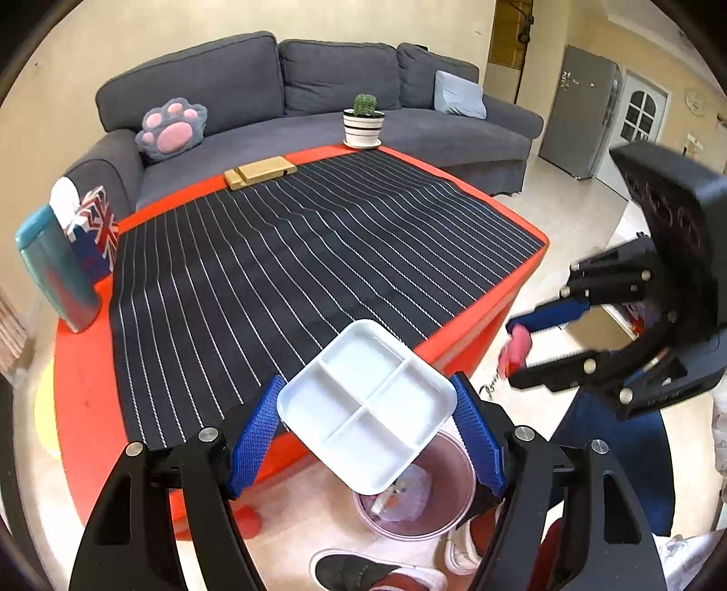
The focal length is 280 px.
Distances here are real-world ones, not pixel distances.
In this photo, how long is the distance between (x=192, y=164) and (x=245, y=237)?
0.572m

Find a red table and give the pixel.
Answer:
(87, 387)

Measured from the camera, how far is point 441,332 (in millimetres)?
252

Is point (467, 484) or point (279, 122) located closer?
point (467, 484)

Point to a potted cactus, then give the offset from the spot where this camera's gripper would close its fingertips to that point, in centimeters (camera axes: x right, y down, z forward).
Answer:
[364, 121], offset (-0.5, -43.8, 37.7)

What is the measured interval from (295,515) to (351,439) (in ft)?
1.935

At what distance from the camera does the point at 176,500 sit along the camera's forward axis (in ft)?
0.436

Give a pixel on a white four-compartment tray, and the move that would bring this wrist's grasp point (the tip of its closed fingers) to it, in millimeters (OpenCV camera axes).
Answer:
(367,405), offset (1, 1, -31)

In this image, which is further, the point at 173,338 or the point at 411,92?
the point at 411,92

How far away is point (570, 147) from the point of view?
2.230 metres

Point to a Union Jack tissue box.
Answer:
[96,237]

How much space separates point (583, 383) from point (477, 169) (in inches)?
55.76

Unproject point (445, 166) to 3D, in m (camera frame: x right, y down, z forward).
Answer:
(0.329, -0.595, 1.034)

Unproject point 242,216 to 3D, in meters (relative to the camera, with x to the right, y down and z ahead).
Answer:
(-0.180, -0.132, 0.361)

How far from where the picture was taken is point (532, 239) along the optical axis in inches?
15.07

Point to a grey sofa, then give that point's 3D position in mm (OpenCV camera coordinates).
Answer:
(282, 91), at (-373, -958, 923)

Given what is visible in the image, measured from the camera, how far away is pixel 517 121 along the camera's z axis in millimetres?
1297

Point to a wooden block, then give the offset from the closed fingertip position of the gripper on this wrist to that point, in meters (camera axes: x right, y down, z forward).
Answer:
[259, 172], offset (-0.194, -0.282, 0.309)

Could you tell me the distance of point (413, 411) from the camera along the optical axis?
10.1cm

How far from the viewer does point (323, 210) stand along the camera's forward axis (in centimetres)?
36.9

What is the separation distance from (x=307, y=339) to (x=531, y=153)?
3.732 m

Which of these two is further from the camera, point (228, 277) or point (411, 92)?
point (411, 92)

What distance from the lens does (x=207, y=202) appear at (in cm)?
39.4
